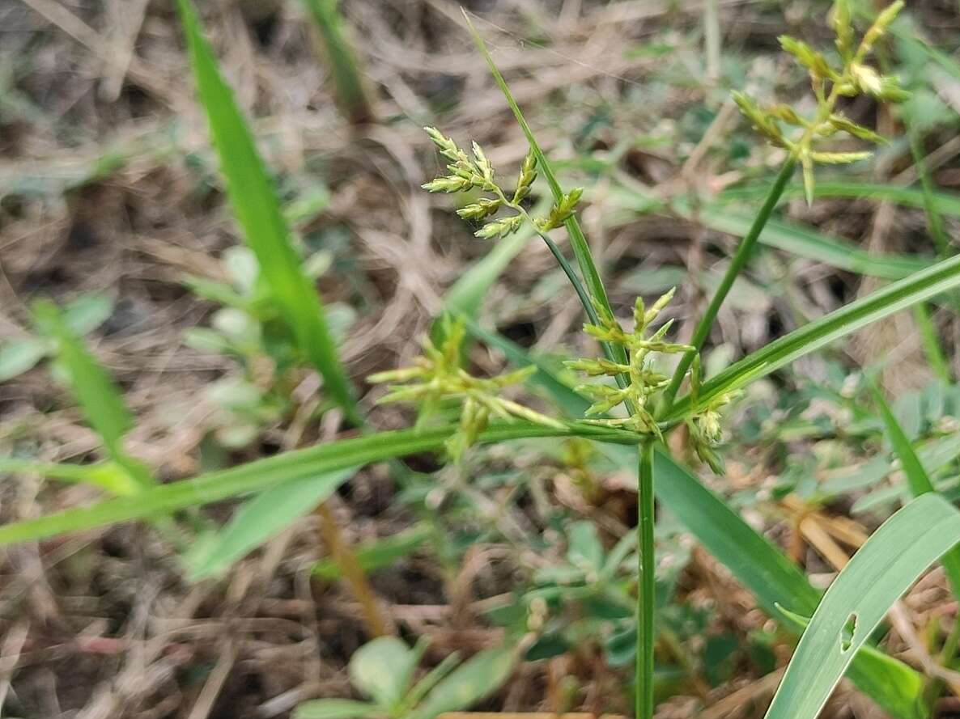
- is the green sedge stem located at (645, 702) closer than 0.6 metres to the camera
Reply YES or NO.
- YES
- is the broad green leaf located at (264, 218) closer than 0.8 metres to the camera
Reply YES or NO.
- YES
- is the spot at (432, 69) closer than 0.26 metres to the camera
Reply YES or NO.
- NO
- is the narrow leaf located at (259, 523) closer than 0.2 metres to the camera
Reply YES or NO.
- NO
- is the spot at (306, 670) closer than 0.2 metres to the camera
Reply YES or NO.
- NO
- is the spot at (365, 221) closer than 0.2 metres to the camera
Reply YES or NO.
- NO
